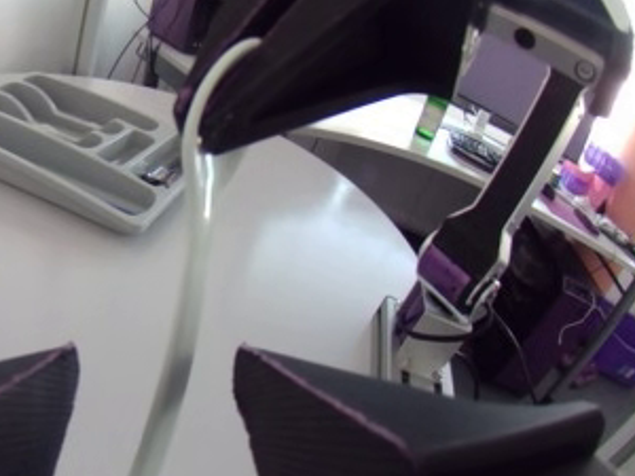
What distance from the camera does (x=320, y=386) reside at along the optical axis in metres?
0.07

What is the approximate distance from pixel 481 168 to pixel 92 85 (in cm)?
120.3

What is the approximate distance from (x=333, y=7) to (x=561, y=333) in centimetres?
192.5

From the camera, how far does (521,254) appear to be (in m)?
1.78

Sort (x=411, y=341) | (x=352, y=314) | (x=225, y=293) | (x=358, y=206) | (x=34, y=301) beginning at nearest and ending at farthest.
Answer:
1. (x=34, y=301)
2. (x=411, y=341)
3. (x=225, y=293)
4. (x=352, y=314)
5. (x=358, y=206)

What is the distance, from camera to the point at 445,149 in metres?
1.55

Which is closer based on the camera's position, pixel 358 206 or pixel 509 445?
pixel 509 445

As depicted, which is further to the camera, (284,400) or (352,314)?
(352,314)

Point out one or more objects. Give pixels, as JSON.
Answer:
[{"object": "utensil", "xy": [187, 271]}]

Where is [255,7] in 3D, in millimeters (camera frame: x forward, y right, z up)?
(100, -11, 52)

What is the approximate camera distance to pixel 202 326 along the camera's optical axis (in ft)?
1.48

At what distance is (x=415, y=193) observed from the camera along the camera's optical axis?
232.8 centimetres

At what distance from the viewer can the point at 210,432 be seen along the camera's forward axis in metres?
0.36

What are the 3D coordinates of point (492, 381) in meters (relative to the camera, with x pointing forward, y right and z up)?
(1.892, 0.777, -0.583)

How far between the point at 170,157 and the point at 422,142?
97.2cm

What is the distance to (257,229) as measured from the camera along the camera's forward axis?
0.64m

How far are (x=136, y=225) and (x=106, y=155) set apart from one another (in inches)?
6.29

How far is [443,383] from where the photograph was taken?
0.47 metres
